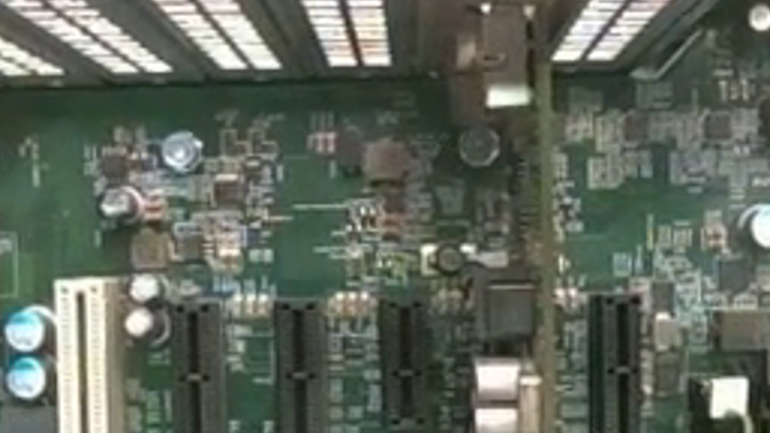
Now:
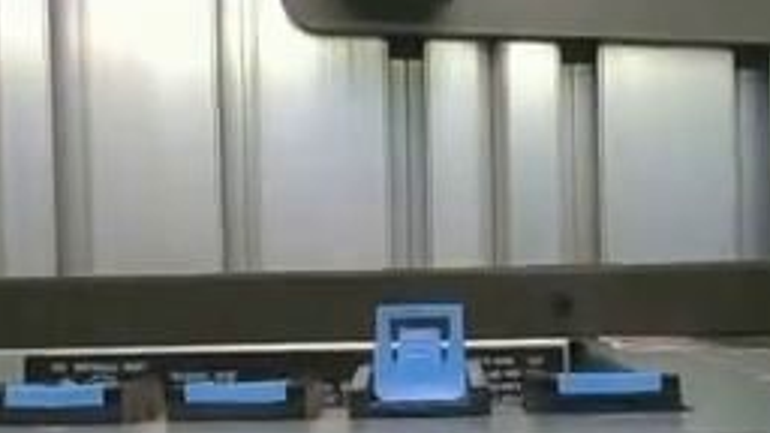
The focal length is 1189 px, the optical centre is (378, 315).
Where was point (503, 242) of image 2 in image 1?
out of view
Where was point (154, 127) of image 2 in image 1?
out of view
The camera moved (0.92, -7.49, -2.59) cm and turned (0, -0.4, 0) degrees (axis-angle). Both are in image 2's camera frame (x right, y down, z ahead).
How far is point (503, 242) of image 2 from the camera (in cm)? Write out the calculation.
Match in image 1: out of view, so can't triangulate
Depth by eye ≈ 27.2 cm
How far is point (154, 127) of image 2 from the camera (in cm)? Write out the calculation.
Match in image 1: out of view, so can't triangulate
Depth by eye ≈ 27.3 cm
